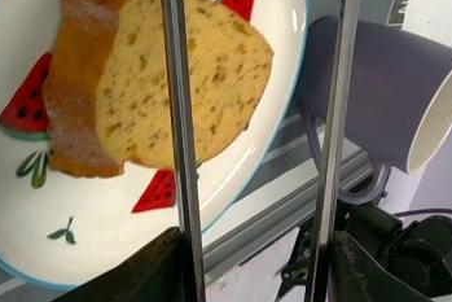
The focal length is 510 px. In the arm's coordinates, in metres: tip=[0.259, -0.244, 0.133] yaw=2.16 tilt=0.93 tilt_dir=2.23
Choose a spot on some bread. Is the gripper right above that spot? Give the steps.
Bread: at (105, 87)
Going straight down, the gripper lands at: (42, 106)
Gap right in the image ≈ 0.017 m
Gap up in the image ≈ 0.007 m
Image right, in the arm's axes = (cos(yaw), sin(yaw)) = (cos(2.16), sin(2.16)) = (-0.556, 0.831)
Image up, in the arm's axes = (-sin(yaw), cos(yaw)) = (-0.831, -0.556)
Move = gap right * image right + gap up * image up = 0.017 * (-0.556, 0.831) + 0.007 * (-0.831, -0.556) = (-0.015, 0.010) m
Target = tip + move = (0.259, -0.244) + (-0.015, 0.010) = (0.244, -0.234) m
Distance to move = sqrt((-0.015)^2 + 0.010^2) = 0.018 m
Lined up (within 0.02 m)? 0.018 < 0.02, so yes
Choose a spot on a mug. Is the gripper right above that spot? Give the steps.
Mug: at (409, 84)
Going straight down, the gripper lands at: (42, 106)
Gap right in the image ≈ 0.175 m
Gap up in the image ≈ -0.060 m, after correcting for the viewing angle (in raw pixels, the point is above the landing spot)
Image right, in the arm's axes = (cos(yaw), sin(yaw)) = (cos(2.16), sin(2.16)) = (-0.556, 0.831)
Image up, in the arm's axes = (-sin(yaw), cos(yaw)) = (-0.831, -0.556)
Move = gap right * image right + gap up * image up = 0.175 * (-0.556, 0.831) + (-0.060) * (-0.831, -0.556) = (-0.047, 0.179) m
Target = tip + move = (0.259, -0.244) + (-0.047, 0.179) = (0.212, -0.065) m
Distance to move = sqrt((-0.047)^2 + 0.179^2) = 0.185 m
Lined up (within 0.02 m)? 0.185 >= 0.02, so no
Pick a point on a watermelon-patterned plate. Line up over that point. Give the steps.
Watermelon-patterned plate: at (56, 230)
Going straight down, the gripper lands at: (42, 106)
Gap right in the image ≈ -0.015 m, after correcting for the viewing angle (in raw pixels, the point is right of the landing spot)
Gap up in the image ≈ -0.067 m
Image right, in the arm's axes = (cos(yaw), sin(yaw)) = (cos(2.16), sin(2.16)) = (-0.556, 0.831)
Image up, in the arm's axes = (-sin(yaw), cos(yaw)) = (-0.831, -0.556)
Move = gap right * image right + gap up * image up = -0.015 * (-0.556, 0.831) + (-0.067) * (-0.831, -0.556) = (0.064, 0.025) m
Target = tip + move = (0.259, -0.244) + (0.064, 0.025) = (0.323, -0.219) m
Distance to move = sqrt(0.064^2 + 0.025^2) = 0.069 m
Already lined up (within 0.02 m)? 0.069 >= 0.02, so no
